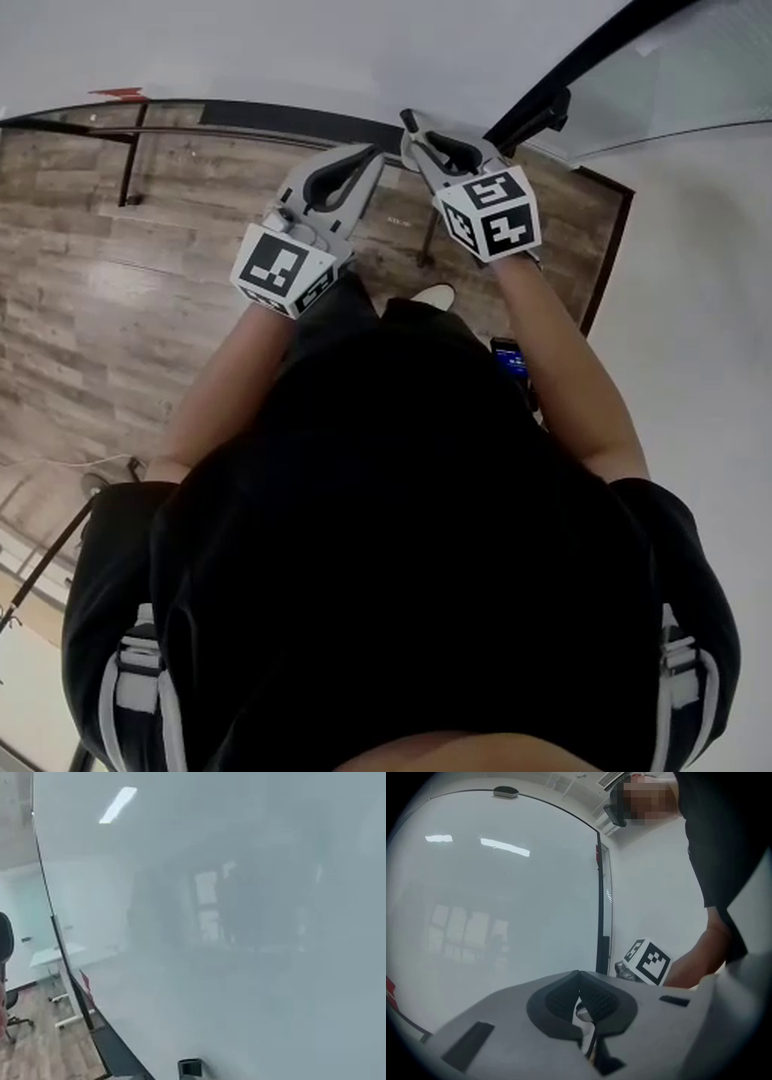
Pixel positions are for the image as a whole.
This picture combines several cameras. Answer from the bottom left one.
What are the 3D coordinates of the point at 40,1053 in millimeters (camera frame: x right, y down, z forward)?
(-1618, 1302, 1589)

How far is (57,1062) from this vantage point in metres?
1.46

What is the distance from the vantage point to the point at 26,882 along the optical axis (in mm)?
3601

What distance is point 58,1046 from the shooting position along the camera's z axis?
170.0 centimetres

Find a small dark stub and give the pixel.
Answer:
(190, 1071)

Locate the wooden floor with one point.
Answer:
(28, 1065)

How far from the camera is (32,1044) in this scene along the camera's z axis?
1733 mm

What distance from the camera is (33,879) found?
368.4cm

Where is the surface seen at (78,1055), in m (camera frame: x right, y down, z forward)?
(-1.089, 1.216, 1.548)

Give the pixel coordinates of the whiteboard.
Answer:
[271,898]

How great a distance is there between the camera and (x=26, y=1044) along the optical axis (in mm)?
1732

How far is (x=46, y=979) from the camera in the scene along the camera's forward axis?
11.184 feet

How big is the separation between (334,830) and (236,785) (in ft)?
0.15

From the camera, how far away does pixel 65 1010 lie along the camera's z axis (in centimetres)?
243.0
